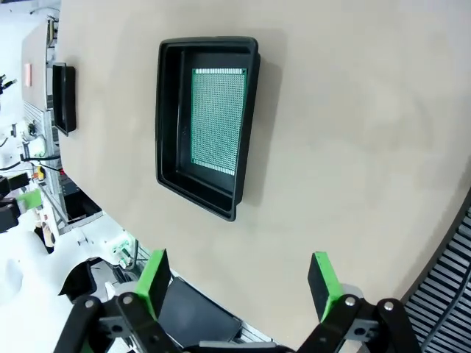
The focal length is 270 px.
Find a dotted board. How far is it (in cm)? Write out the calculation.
Position in the image: (218, 119)
Edge pixels: (215, 170), (219, 68)
Apparent span = √((219 - 215)² + (170 - 68)²) = 102 px
Physical span ≈ 11.9 cm
Distance from the camera = focal length · physical span / apparent span = 270 · 11.9 / 102 = 31.5 cm
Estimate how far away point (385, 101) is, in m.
0.186
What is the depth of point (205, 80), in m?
0.289
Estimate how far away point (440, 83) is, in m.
0.153
